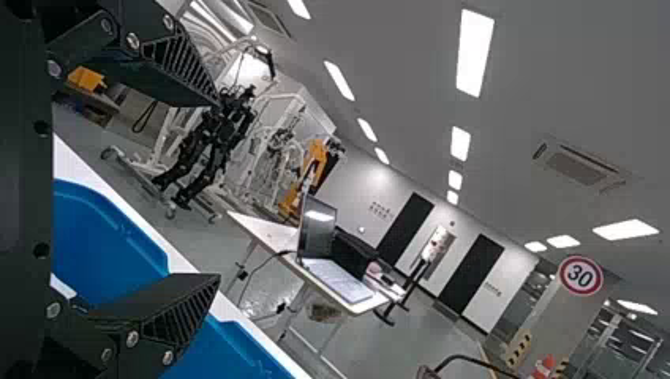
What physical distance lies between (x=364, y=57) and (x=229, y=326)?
469.8 centimetres

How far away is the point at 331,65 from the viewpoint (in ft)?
18.05

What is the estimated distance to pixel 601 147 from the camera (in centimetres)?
324.0

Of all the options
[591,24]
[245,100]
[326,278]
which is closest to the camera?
[326,278]

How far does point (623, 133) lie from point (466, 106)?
1.61 metres

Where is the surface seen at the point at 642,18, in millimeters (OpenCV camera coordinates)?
(1735, -977, 1965)

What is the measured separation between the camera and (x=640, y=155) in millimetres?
3002

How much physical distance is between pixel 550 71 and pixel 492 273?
19.750 feet

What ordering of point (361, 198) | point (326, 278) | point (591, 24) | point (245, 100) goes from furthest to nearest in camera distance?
point (361, 198) → point (245, 100) → point (591, 24) → point (326, 278)

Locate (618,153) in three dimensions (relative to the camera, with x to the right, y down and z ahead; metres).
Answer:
(2.581, -0.315, 3.155)

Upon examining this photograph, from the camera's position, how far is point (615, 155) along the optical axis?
10.561 feet

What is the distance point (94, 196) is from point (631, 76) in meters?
3.12

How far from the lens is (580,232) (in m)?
5.52

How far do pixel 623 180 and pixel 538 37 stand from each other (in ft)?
6.40

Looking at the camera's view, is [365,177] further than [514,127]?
Yes

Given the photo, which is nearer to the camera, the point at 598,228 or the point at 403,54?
the point at 403,54

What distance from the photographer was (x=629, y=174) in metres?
3.29

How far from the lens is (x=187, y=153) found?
3191 millimetres

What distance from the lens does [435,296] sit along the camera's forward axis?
7622mm

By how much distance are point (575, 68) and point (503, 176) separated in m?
2.99

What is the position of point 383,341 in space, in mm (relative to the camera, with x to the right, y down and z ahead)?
(440, 1586, 3516)

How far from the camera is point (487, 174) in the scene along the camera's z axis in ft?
18.79

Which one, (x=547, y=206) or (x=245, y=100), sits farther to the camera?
(x=547, y=206)
